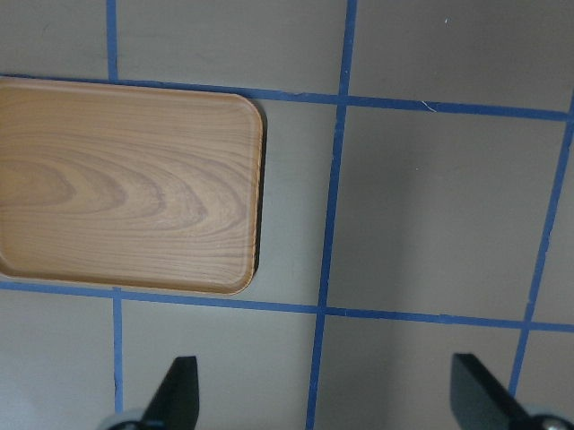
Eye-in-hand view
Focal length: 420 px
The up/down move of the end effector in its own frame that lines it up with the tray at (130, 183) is 6.0cm up.
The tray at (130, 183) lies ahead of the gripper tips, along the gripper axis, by 31.0cm.
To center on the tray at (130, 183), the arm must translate left.
